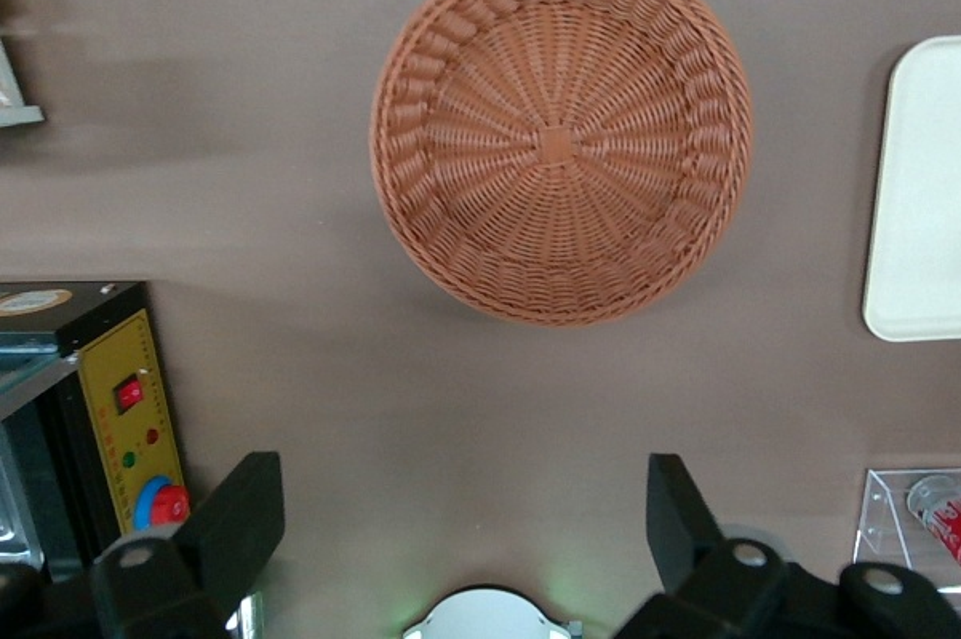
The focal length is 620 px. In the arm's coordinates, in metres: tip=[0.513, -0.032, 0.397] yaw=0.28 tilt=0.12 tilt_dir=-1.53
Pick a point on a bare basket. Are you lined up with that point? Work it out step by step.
Bare basket: pixel (563, 133)
Spot straight below the gripper: (511, 200)
Offset right in the image ≈ 0.043 m
Offset up in the image ≈ 0.056 m
Image right, in the arm's axes = (cos(yaw), sin(yaw)) = (cos(0.28), sin(0.28)) = (0.961, 0.276)
Image up, in the arm's axes = (-sin(yaw), cos(yaw)) = (-0.276, 0.961)
Move = offset right * image right + offset up * image up = 0.043 * (0.961, 0.276) + 0.056 * (-0.276, 0.961) = (0.026, 0.066) m
Goal = tip + move = (0.513, -0.032) + (0.026, 0.066) = (0.539, 0.034) m
Distance to move = sqrt(0.026^2 + 0.066^2) = 0.071 m
Lined up (within 0.02 m)? 0.071 >= 0.02, so no
